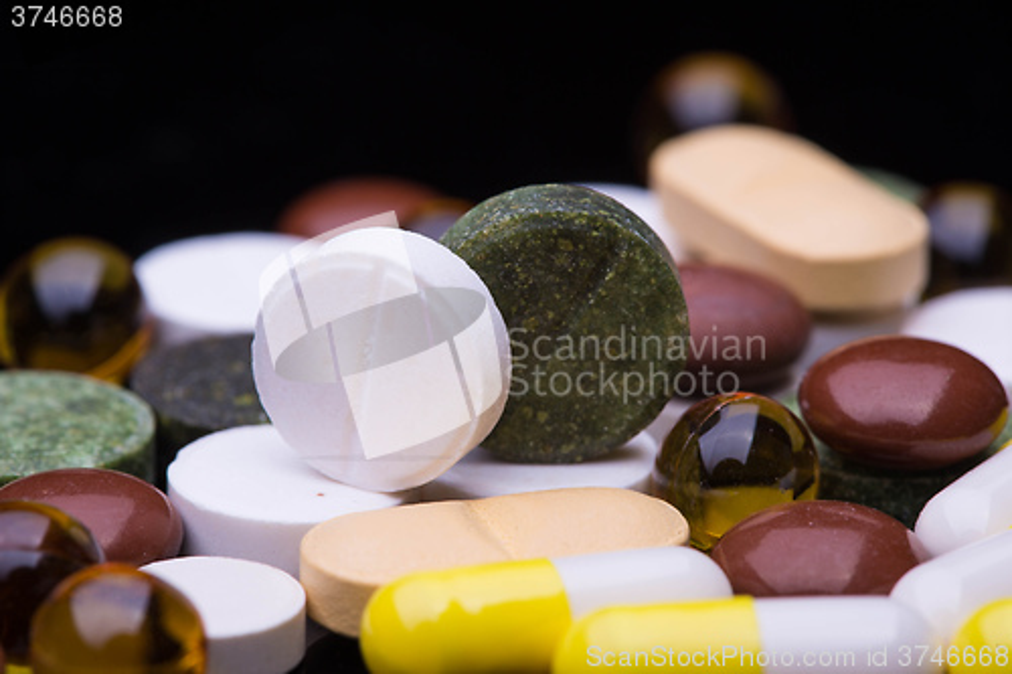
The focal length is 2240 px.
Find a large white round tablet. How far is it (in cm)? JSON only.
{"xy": [379, 357], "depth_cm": 10.3}
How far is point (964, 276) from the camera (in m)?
0.14
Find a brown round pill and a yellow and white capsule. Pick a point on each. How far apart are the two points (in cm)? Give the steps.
Brown round pill: at (816, 551), depth ~ 9.7 cm
Yellow and white capsule: at (751, 636), depth ~ 9.0 cm
Offset in the image plane ~ 0.4 cm
Depth offset = 9.7 - 9.0 = 0.7 cm
Total distance = sqrt(offset in the image plane**2 + depth offset**2) = sqrt(0.4**2 + 0.7**2) = 0.8 cm
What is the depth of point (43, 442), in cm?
11.1
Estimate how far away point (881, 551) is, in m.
0.10
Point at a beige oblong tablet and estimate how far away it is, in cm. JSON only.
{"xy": [470, 541], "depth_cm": 9.9}
